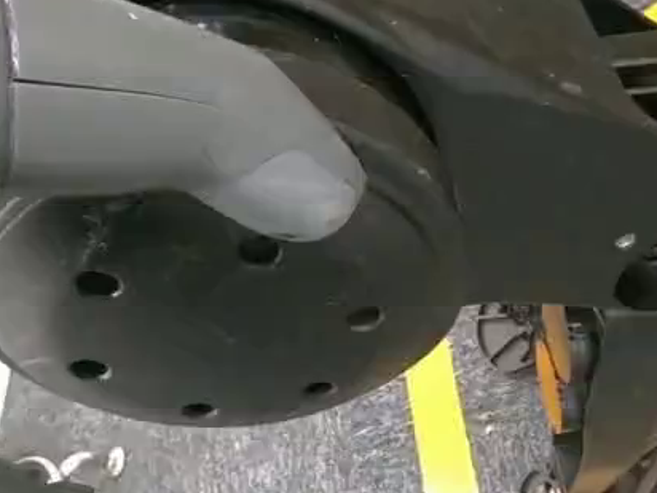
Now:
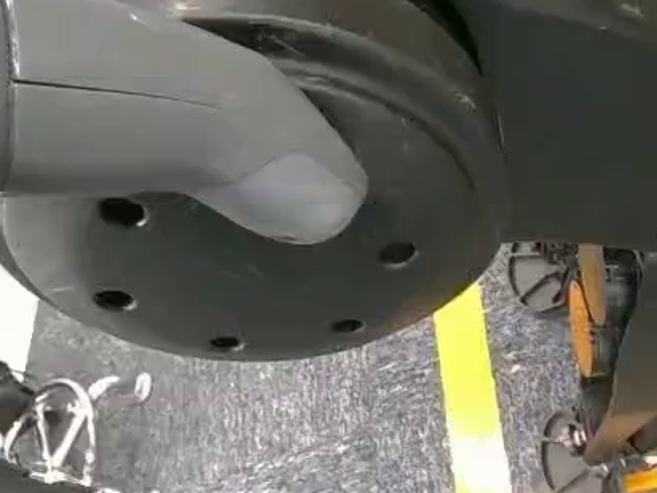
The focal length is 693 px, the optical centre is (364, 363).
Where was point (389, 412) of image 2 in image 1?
[366, 478]
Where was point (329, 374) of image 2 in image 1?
[304, 441]
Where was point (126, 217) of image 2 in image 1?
[101, 290]
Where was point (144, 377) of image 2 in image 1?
[117, 452]
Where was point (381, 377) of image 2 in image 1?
[357, 442]
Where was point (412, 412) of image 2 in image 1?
[389, 477]
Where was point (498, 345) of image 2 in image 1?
[471, 407]
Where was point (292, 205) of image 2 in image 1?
moved
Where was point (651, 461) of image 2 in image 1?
out of view
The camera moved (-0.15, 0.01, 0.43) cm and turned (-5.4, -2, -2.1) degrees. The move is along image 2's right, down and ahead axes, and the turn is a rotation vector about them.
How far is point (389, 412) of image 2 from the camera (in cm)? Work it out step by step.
Same point in image 1: (366, 478)
Lens distortion: small
Corrected for the turn = (366, 478) rotated by (5.4, 2, 2.1) degrees = (387, 412)
Shift in x = 387 - 389 = -2 px, too small to triangulate
Estimated depth ≈ 62.6 cm
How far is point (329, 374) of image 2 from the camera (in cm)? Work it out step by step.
Same point in image 1: (304, 441)
Lens distortion: small
Corrected for the turn = (304, 441) rotated by (5.4, 2, 2.1) degrees = (327, 373)
Shift in x = 327 - 329 = -2 px, too small to triangulate
Estimated depth ≈ 68.1 cm
